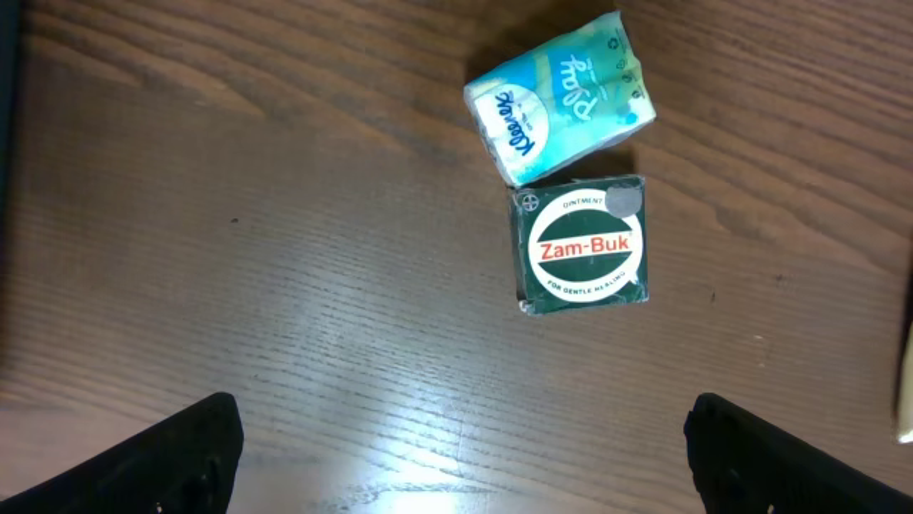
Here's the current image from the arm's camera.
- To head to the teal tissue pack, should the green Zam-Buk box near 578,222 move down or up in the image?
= up
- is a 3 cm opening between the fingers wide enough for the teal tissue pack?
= No.
